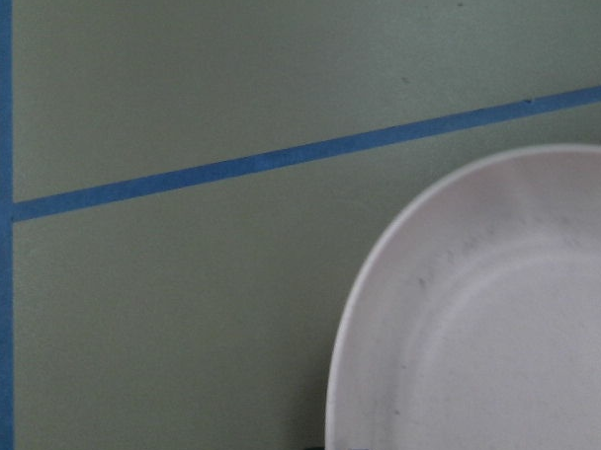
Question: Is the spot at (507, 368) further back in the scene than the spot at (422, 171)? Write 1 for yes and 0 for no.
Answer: 0

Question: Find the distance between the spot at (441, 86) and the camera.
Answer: 24.9 cm.

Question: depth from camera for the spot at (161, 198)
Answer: 21.4 cm.

